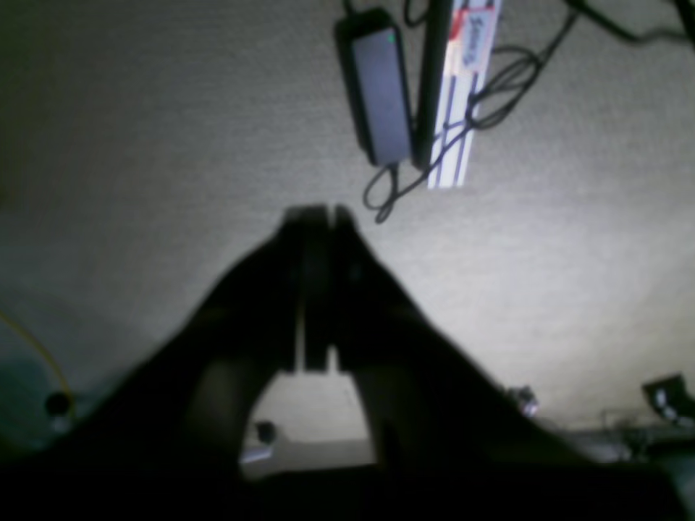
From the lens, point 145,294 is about 11.8 in away.
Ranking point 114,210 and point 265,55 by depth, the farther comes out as point 114,210.
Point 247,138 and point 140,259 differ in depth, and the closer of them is point 247,138.
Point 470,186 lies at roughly 10.8 in from the camera.
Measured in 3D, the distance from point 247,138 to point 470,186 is 5.9 in.
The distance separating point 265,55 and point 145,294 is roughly 8.0 in.
